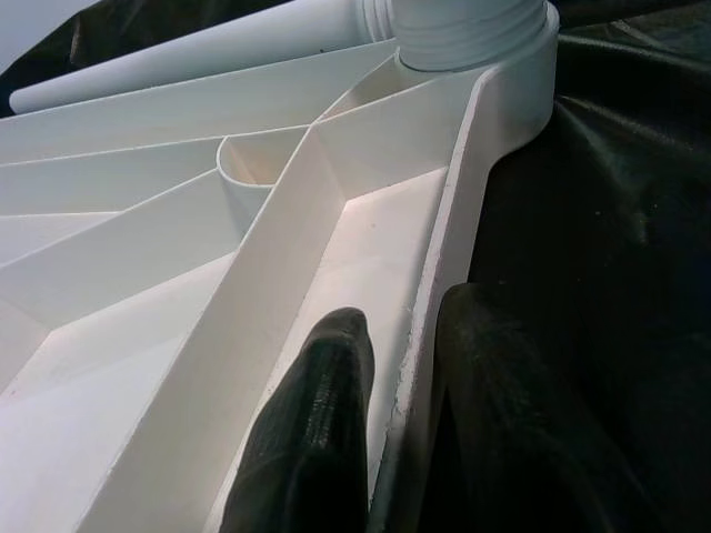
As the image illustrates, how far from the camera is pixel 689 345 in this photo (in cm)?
11.0

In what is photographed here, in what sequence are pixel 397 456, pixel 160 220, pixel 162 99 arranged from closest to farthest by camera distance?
pixel 397 456
pixel 160 220
pixel 162 99

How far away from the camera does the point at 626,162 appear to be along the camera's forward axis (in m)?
0.16

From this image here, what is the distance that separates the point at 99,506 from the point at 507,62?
175mm

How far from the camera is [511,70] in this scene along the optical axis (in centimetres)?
16.1

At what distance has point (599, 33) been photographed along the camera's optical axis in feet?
0.71

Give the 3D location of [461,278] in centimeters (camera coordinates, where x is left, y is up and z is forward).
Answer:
(-2.7, -0.3, 12.1)

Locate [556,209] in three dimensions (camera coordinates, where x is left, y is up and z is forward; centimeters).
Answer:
(-6.8, 2.0, 15.6)

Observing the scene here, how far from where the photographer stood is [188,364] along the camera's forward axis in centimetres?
11.6

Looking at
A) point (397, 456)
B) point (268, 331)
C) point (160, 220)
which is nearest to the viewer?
point (397, 456)

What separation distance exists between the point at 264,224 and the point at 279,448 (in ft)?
0.33

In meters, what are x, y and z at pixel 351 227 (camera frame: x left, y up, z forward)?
(0.003, 0.016, 0.180)

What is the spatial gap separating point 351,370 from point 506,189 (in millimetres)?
121

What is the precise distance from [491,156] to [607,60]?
85 millimetres

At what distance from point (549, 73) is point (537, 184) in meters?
0.04

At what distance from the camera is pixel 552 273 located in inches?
5.45

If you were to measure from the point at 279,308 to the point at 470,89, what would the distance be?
10.2 centimetres

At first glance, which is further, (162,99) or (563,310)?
(162,99)

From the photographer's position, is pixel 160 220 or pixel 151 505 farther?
pixel 160 220

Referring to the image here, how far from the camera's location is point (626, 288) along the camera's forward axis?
0.404 feet

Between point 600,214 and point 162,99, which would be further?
point 162,99

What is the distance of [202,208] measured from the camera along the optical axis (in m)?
0.19

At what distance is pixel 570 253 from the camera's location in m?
0.14
